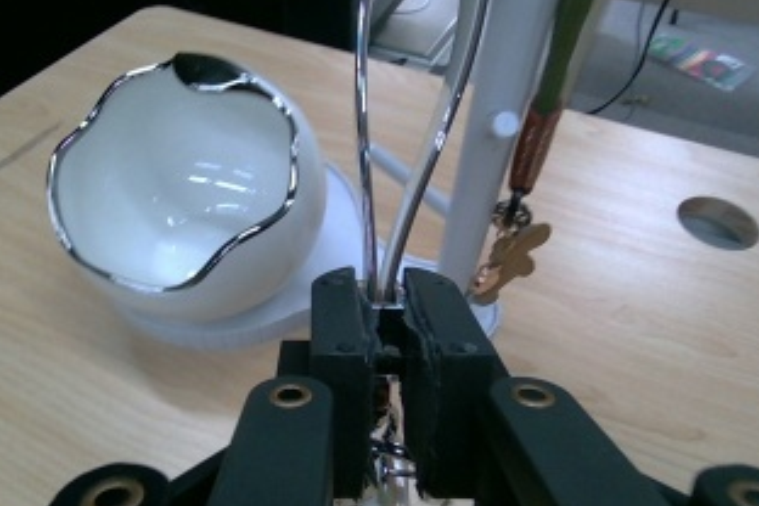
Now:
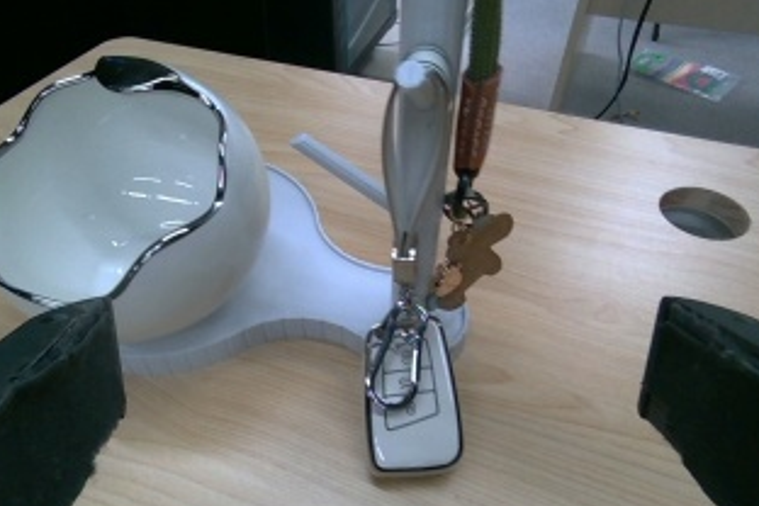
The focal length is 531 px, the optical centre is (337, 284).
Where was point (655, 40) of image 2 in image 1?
[673, 24]
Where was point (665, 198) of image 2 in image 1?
[682, 205]
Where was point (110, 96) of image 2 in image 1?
[186, 92]
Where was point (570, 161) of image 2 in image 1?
[595, 164]
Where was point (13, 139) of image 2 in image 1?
[86, 124]
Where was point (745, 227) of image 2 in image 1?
[755, 238]
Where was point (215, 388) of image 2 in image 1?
[266, 364]
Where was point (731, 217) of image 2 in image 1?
[741, 227]
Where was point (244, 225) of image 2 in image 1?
[306, 220]
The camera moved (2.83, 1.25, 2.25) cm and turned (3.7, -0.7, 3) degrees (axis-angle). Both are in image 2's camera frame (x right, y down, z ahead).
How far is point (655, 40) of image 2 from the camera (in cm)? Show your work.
Match in image 1: (673, 24)
Lens distortion: small
With the camera's turn undone = (673, 24) rotated by (-3.7, 0.7, -3) degrees = (659, 47)
Disparity in y = 47 − 40 = 7 px, too small to triangulate
Estimated depth ≈ 186.7 cm
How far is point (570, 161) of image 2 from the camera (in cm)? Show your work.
Match in image 1: (595, 164)
Lens distortion: small
With the camera's turn undone = (595, 164) rotated by (-3.7, 0.7, -3) degrees = (594, 186)
Disparity in y = 186 − 161 = 25 px
Pixels from centre = 186 − 284 = -98 px
Depth = (focal length × move down − pixels from centre × move ahead) ÷ disparity = (531 × 1.25 − (-98) × 2.25) ÷ 25 = (663.75 − (-220.5)) ÷ 25 = 884.25 ÷ 25 = 35.4 cm
